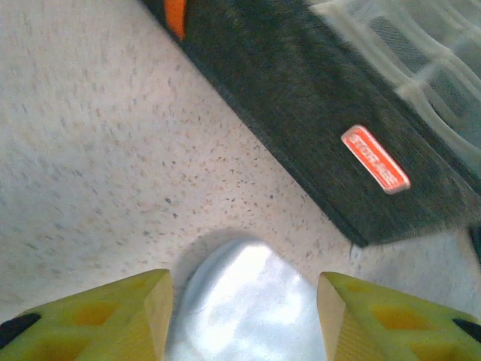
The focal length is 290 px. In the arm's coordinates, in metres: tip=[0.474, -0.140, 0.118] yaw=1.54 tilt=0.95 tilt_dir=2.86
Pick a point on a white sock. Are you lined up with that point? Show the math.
White sock: at (240, 316)
Spot straight below the gripper: (190, 300)
Gap right in the picture: about 0.034 m
Gap up in the picture: about -0.009 m
Picture right, in the arm's axes = (cos(yaw), sin(yaw)) = (cos(1.54), sin(1.54)) = (0.031, 1.000)
Picture up, in the arm's axes = (-sin(yaw), cos(yaw)) = (-1.000, 0.031)
Move = gap right * picture right + gap up * picture up = 0.034 * (0.031, 1.000) + (-0.009) * (-1.000, 0.031) = (0.010, 0.034) m
New position = tip + move = (0.474, -0.140) + (0.010, 0.034) = (0.484, -0.106) m
Distance to move = sqrt(0.010^2 + 0.034^2) = 0.035 m
Lined up (within 0.02 m)? 0.035 >= 0.02, so no
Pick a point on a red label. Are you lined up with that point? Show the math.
Red label: at (374, 159)
Spot straight below the gripper: (190, 300)
Gap right in the picture: about 0.094 m
Gap up in the picture: about 0.079 m
Picture right, in the arm's axes = (cos(yaw), sin(yaw)) = (cos(1.54), sin(1.54)) = (0.031, 1.000)
Picture up, in the arm's axes = (-sin(yaw), cos(yaw)) = (-1.000, 0.031)
Move = gap right * picture right + gap up * picture up = 0.094 * (0.031, 1.000) + 0.079 * (-1.000, 0.031) = (-0.076, 0.096) m
New position = tip + move = (0.474, -0.140) + (-0.076, 0.096) = (0.398, -0.044) m
Distance to move = sqrt((-0.076)^2 + 0.096^2) = 0.122 m
Lined up (within 0.02 m)? 0.122 >= 0.02, so no
